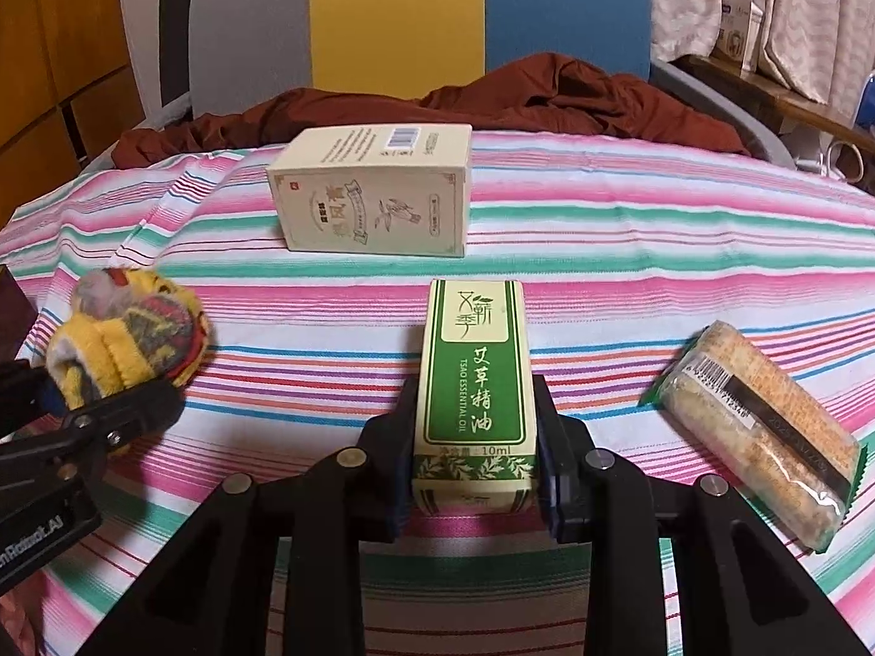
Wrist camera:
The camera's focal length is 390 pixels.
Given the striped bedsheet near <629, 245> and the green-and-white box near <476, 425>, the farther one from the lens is the striped bedsheet.
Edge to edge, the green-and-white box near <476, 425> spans thirty millimetres.
